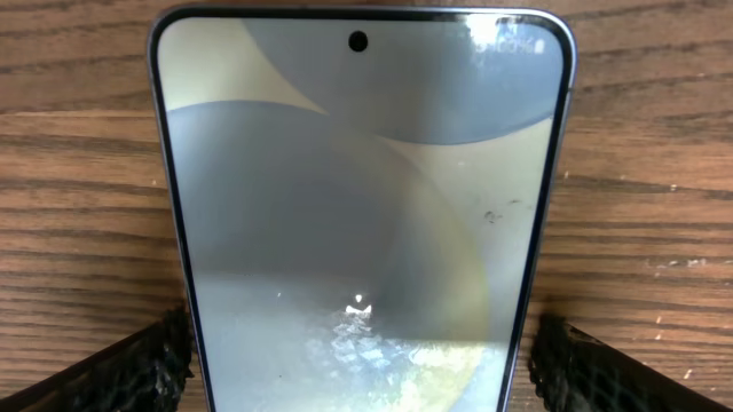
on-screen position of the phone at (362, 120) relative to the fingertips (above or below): Above.
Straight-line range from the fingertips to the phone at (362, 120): 2 in.
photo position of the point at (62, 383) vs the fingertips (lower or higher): Lower.
